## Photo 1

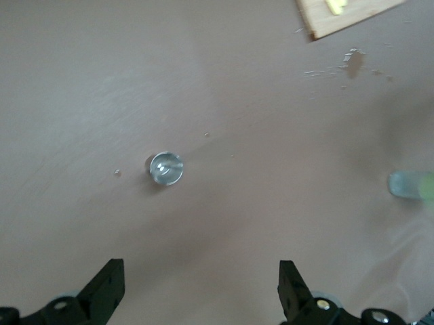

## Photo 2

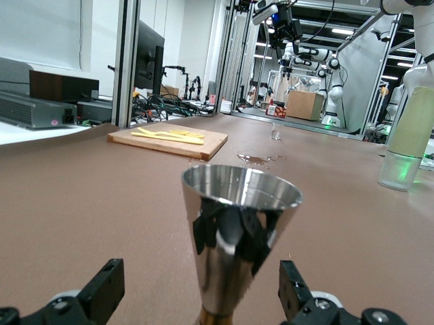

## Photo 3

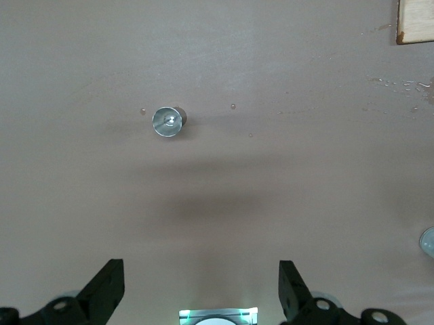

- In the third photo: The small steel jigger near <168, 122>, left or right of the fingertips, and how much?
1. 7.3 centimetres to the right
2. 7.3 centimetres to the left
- 2.
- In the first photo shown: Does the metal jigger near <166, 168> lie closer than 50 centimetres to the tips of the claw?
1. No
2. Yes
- 2.
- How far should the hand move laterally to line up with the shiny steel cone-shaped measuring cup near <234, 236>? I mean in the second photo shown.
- 1.6 centimetres to the right.
